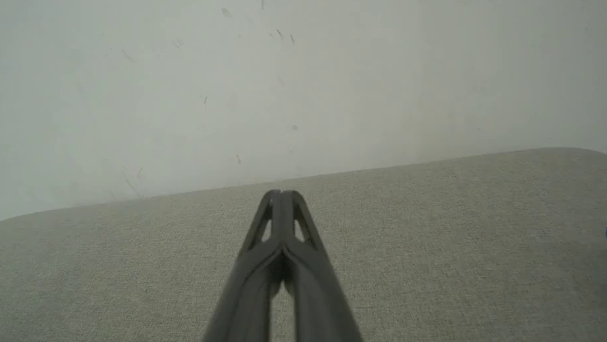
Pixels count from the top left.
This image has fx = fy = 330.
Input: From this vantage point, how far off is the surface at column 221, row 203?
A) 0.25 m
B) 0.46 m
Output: B)
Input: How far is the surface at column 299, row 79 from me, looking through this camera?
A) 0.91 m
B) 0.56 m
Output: B)
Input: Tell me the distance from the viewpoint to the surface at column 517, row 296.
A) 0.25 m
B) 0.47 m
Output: A)
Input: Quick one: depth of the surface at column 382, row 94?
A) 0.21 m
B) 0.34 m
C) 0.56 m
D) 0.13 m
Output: C)
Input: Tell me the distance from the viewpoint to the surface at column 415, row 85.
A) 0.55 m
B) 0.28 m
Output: A)
